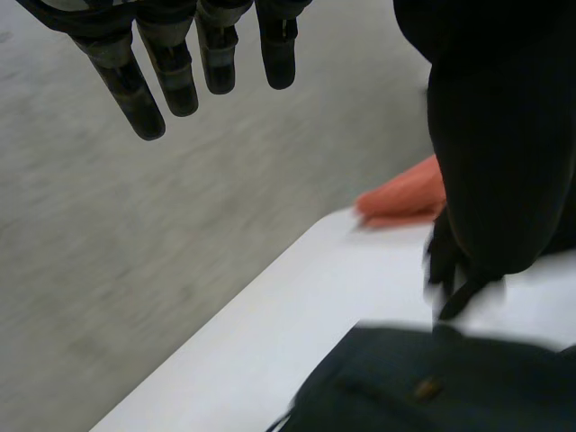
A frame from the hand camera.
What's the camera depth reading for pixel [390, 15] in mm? 1471
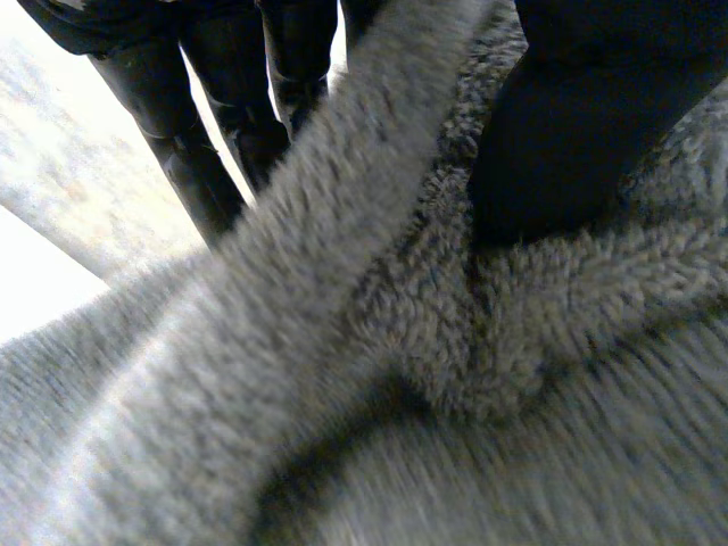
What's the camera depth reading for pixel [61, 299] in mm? 378
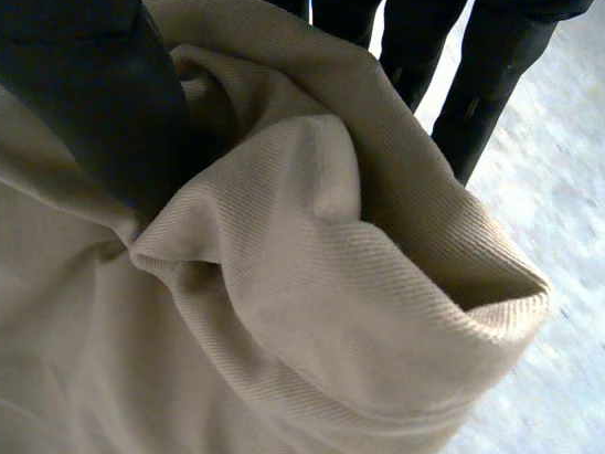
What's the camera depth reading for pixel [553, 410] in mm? 562
